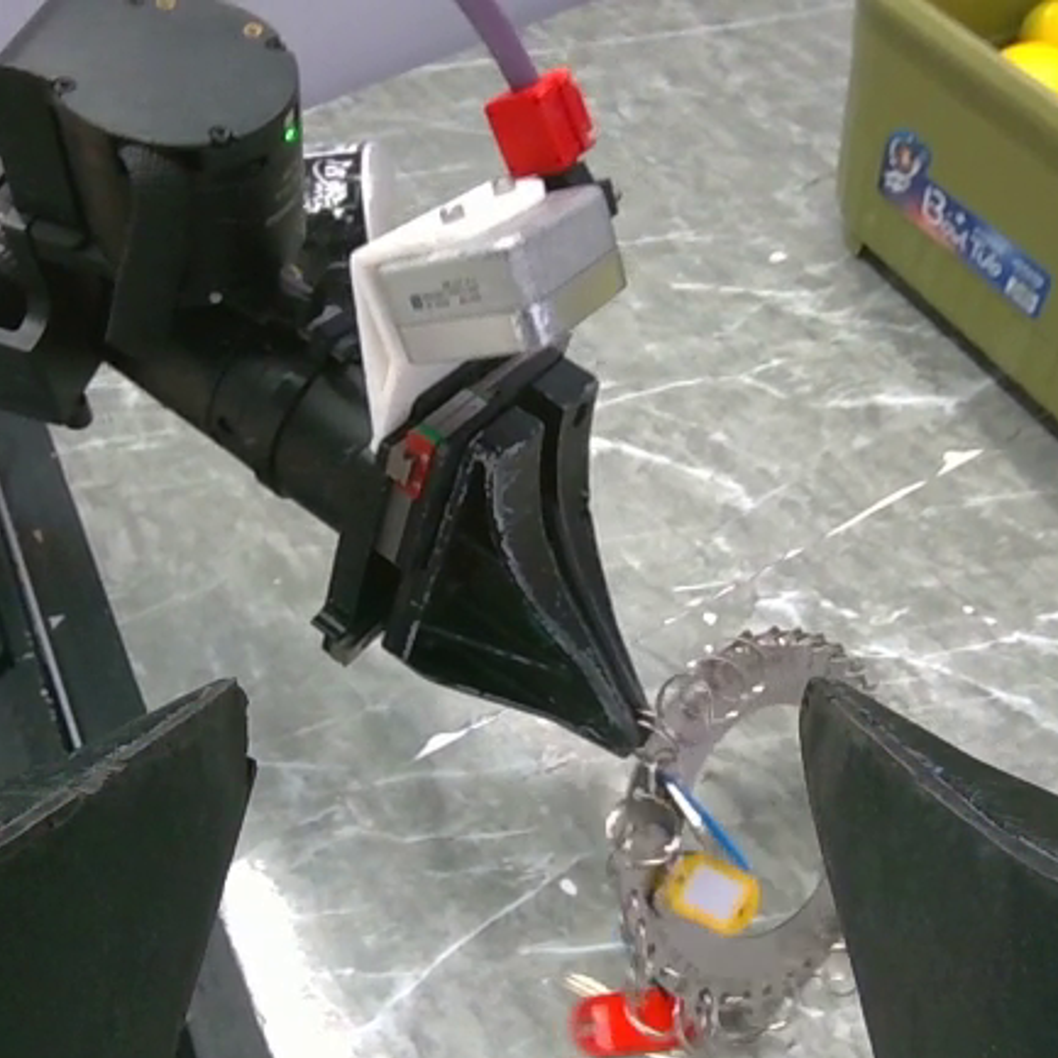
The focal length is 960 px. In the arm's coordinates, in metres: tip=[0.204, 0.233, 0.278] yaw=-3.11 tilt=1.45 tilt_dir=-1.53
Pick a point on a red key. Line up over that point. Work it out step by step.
Red key: pixel (612, 1027)
Where the gripper would land: (602, 999)
Error right in the image ~ 0.003 m
Error up in the image ~ -0.010 m
Image right, in the arm's axes = (cos(yaw), sin(yaw)) = (cos(-3.11), sin(-3.11)) = (-1.000, -0.032)
Image up, in the arm's axes = (-sin(yaw), cos(yaw)) = (0.032, -1.000)
Move = error right * image right + error up * image up = 0.003 * (-1.000, -0.032) + (-0.010) * (0.032, -1.000) = (-0.003, 0.010) m
New position = tip + move = (0.204, 0.233) + (-0.003, 0.010) = (0.201, 0.243) m
Length of the move = sqrt((-0.003)**2 + 0.010**2) = 0.010 m
Lined up to begin with (within 0.02 m)? 0.010 < 0.02, so yes
